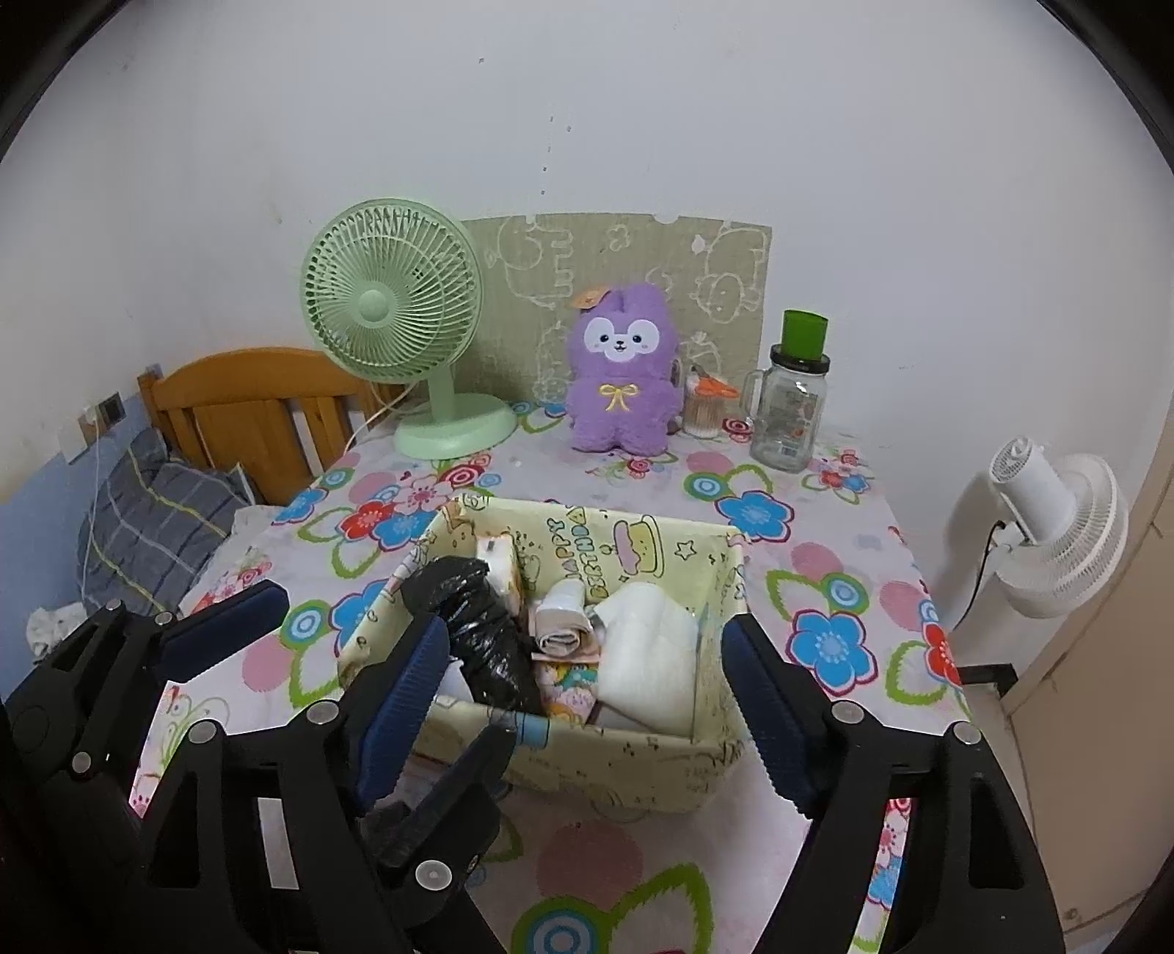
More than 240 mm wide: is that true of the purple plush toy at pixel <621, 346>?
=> nope
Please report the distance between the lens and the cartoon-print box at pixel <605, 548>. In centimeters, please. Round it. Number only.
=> 30
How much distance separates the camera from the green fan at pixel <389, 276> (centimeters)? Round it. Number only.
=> 38
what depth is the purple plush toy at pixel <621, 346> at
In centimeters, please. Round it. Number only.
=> 51
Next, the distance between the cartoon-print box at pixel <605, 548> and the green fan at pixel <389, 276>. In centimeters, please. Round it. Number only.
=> 34
